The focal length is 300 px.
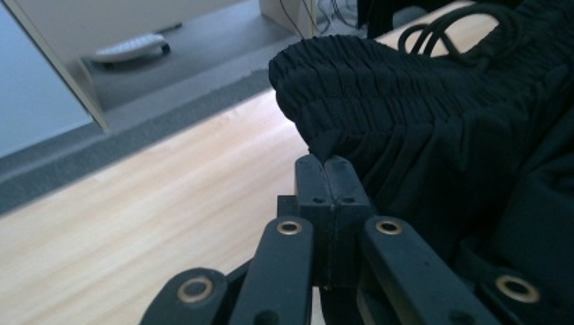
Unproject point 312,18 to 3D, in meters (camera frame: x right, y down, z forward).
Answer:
(0.138, -0.763, 1.601)

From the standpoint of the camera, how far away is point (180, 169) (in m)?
0.34

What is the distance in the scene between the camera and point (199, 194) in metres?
0.32

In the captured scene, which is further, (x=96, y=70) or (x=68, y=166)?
(x=96, y=70)

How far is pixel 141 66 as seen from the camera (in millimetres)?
1633

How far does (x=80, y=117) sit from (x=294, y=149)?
4.185ft

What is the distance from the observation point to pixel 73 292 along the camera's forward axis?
0.851ft

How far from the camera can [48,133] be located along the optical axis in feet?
4.04

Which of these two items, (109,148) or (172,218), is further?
(109,148)

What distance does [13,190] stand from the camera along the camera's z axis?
1140 mm

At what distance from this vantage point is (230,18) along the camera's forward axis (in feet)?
6.26

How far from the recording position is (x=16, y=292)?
26.4 centimetres

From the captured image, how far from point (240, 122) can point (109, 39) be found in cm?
108.7

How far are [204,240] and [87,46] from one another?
1211mm

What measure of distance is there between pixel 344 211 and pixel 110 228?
29.3 centimetres

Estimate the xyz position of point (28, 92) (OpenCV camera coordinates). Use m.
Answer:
(-0.949, -0.256, 1.107)

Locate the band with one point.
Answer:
(383, 84)
